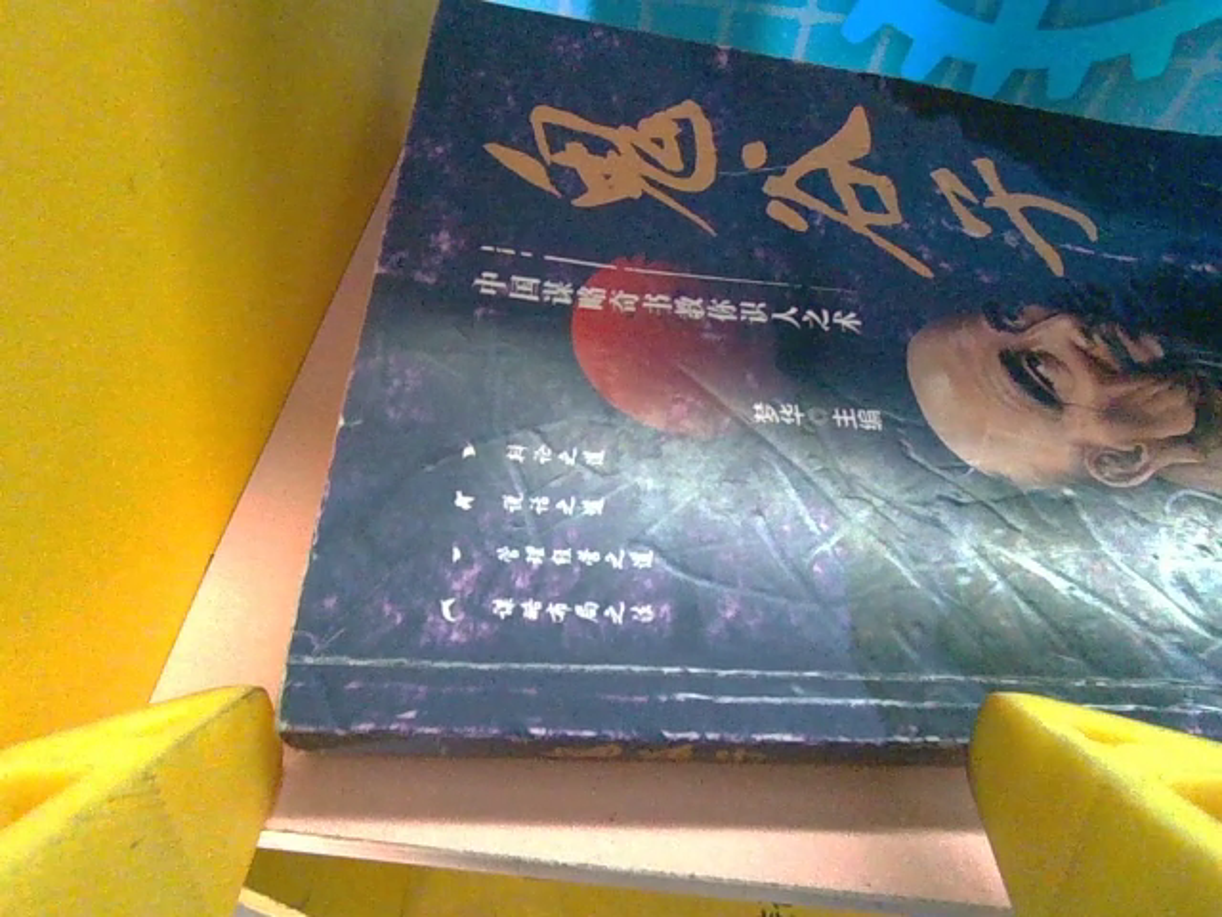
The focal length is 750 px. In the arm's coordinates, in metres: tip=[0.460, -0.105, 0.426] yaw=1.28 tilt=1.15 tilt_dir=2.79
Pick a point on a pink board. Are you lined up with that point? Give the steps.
Pink board: pixel (631, 795)
Going straight down, the gripper lands at: (621, 730)
Gap right in the image ≈ 0.003 m
Gap up in the image ≈ -0.004 m
Image right, in the arm's axes = (cos(yaw), sin(yaw)) = (cos(1.28), sin(1.28)) = (0.287, 0.958)
Image up, in the arm's axes = (-sin(yaw), cos(yaw)) = (-0.958, 0.287)
Move = gap right · image right + gap up · image up = 0.003 · (0.287, 0.958) + (-0.004) · (-0.958, 0.287) = (0.005, 0.002) m
Target = tip + move = (0.460, -0.105) + (0.005, 0.002) = (0.465, -0.103) m
Distance to move = √(0.005² + 0.002²) = 0.005 m
Lined up (within 0.02 m)? 0.005 < 0.02, so yes
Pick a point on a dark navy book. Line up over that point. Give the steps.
Dark navy book: pixel (764, 440)
Going straight down, the gripper lands at: (621, 730)
Gap right in the image ≈ 0.024 m
Gap up in the image ≈ 0.047 m
Image right, in the arm's axes = (cos(yaw), sin(yaw)) = (cos(1.28), sin(1.28)) = (0.287, 0.958)
Image up, in the arm's axes = (-sin(yaw), cos(yaw)) = (-0.958, 0.287)
Move = gap right · image right + gap up · image up = 0.024 · (0.287, 0.958) + 0.047 · (-0.958, 0.287) = (-0.038, 0.036) m
Target = tip + move = (0.460, -0.105) + (-0.038, 0.036) = (0.422, -0.069) m
Distance to move = √((-0.038)² + 0.036²) = 0.052 m
Lined up already (within 0.02 m)? 0.052 ≥ 0.02, so no
